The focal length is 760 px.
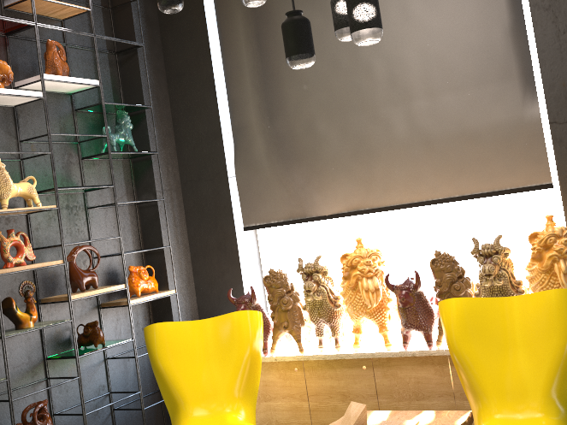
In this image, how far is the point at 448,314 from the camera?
11.1 ft

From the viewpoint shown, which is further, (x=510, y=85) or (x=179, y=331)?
(x=510, y=85)

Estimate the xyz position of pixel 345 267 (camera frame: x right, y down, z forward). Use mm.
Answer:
(351, 310, 4330)

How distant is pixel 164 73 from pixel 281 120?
1.10 meters

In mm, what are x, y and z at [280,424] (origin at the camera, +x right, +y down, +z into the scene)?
(-20, 1293, 4713)

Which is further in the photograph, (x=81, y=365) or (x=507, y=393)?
(x=81, y=365)

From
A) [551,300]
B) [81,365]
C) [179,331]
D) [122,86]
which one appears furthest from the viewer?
[122,86]

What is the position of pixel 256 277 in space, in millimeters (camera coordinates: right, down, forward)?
(-203, 481, 5671)

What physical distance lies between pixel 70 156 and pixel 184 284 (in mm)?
1273

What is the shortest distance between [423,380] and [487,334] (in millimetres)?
987

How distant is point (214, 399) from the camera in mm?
4020

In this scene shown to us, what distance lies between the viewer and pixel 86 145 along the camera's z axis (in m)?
5.20

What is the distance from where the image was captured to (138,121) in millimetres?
5531

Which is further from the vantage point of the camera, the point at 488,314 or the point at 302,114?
the point at 302,114

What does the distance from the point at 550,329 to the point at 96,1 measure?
392cm

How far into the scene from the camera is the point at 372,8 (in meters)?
2.75

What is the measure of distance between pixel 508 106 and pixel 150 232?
8.74ft

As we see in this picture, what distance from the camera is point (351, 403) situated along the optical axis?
3653 mm

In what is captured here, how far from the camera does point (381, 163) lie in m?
4.91

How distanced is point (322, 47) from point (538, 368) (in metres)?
2.69

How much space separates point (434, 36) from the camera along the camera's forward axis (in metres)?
4.68

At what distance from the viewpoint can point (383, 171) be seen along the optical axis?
4.91m

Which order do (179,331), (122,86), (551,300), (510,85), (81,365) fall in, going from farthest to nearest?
(122,86), (81,365), (510,85), (179,331), (551,300)
